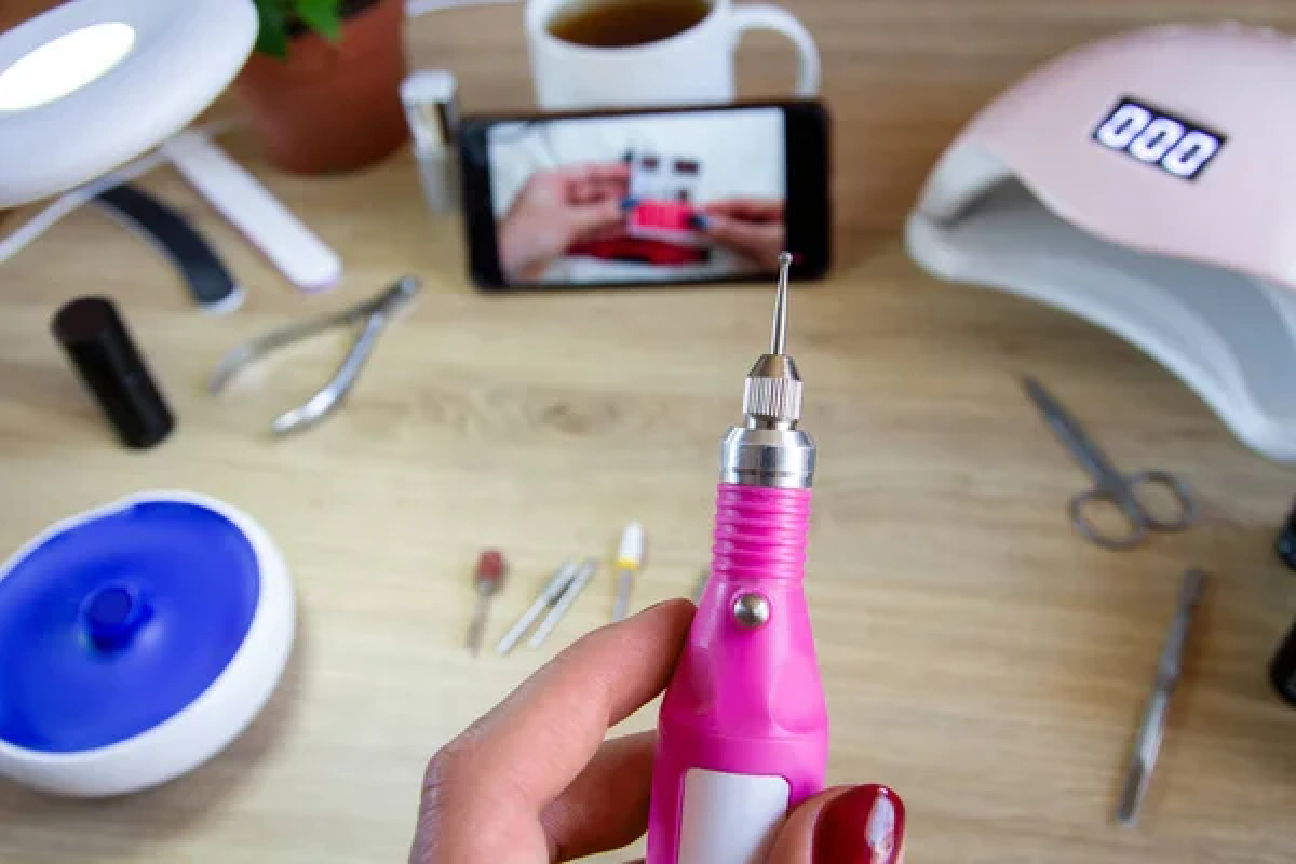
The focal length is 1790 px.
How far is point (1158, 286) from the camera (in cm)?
68.2
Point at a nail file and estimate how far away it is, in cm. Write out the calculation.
Position in the image: (255, 212)
Opposite edges: (171, 139), (335, 284)
Span in the image = √((335 - 171)² + (284 - 139)²) = 219 px
Actual span ≈ 9.5 cm
Distance = focal length × actual span / span in the image = 1790 × 9.5 / 219 = 77.6 cm
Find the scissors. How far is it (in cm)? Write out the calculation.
Position in the image: (1111, 482)
Opposite edges: (1022, 383), (1180, 530)
Span in the image = √((1180 - 1022)² + (530 - 383)²) = 216 px
Actual span ≈ 7.8 cm
Distance = focal length × actual span / span in the image = 1790 × 7.8 / 216 = 64.6 cm
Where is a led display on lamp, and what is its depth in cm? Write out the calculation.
Position in the image: (1158, 139)
Opposite edges: (1102, 122), (1215, 154)
Span in the image = √((1215 - 1102)² + (154 - 122)²) = 117 px
Actual span ≈ 4.2 cm
Distance = focal length × actual span / span in the image = 1790 × 4.2 / 117 = 64.3 cm
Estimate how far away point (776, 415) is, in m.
0.51
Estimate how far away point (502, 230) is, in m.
0.73
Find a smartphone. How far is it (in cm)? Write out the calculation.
Position in the image: (644, 197)
Opposite edges: (463, 206), (826, 184)
Span in the image = √((826 - 463)² + (206 - 184)²) = 364 px
Actual span ≈ 14.5 cm
Distance = focal length × actual span / span in the image = 1790 × 14.5 / 364 = 71.3 cm
